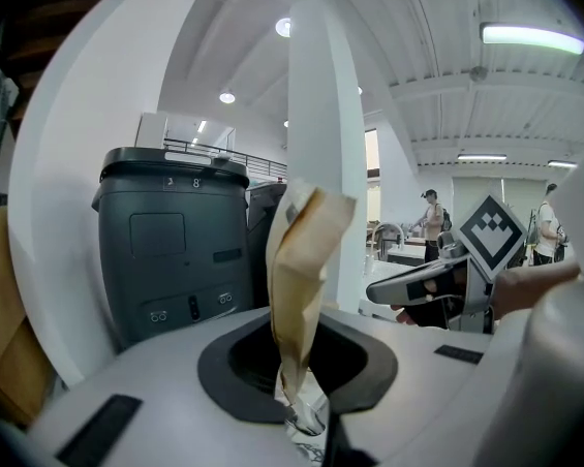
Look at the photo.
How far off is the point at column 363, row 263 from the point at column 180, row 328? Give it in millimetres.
Just about 692 mm.
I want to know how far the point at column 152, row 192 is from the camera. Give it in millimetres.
Looks like 338 mm.
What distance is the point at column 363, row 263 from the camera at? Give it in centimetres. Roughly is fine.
The camera is 58 cm from the point at column 363, row 263.
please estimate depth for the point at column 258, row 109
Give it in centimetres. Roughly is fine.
It's roughly 459 cm from the lens.
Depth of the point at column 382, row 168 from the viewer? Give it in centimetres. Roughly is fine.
Close to 440 cm.
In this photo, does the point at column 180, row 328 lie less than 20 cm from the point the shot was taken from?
No
